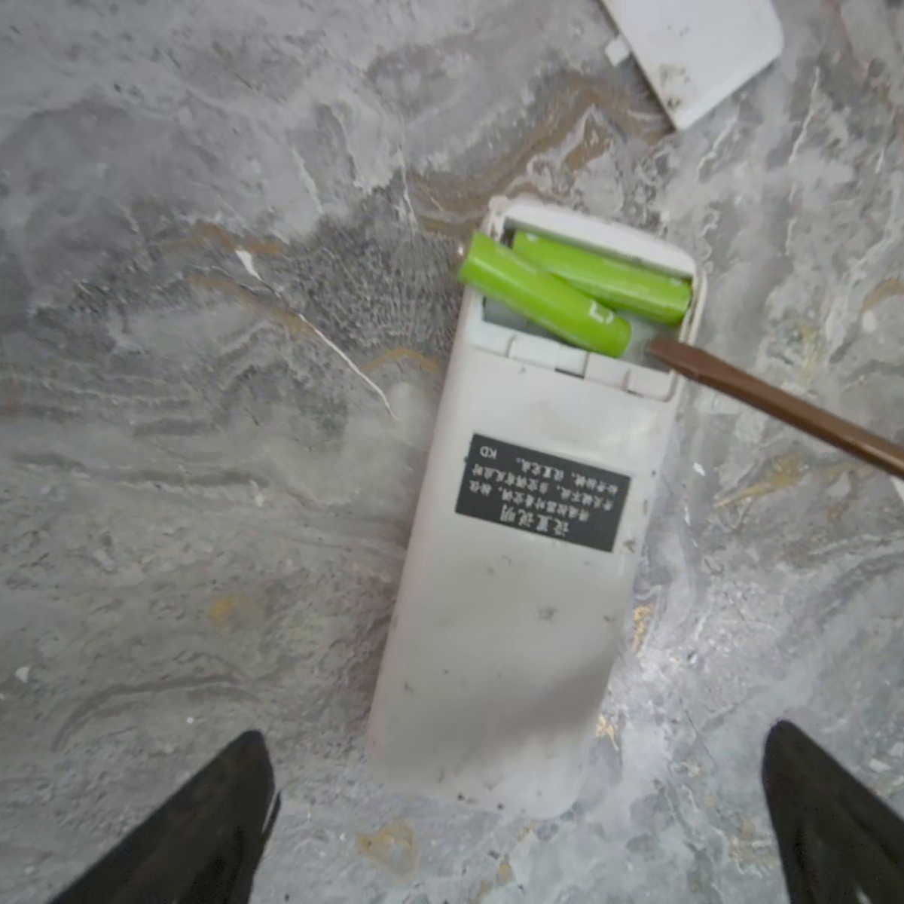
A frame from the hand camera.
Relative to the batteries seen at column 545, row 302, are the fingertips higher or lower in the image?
The fingertips are lower in the image.

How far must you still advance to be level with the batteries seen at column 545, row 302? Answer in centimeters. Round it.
5 centimeters forward.

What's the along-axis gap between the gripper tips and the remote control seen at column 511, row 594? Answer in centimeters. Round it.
I'd say 3 centimeters.

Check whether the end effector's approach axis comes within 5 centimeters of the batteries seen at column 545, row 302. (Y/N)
N.

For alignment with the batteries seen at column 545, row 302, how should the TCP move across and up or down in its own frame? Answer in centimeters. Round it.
Go 1 centimeter right and 7 centimeters up.

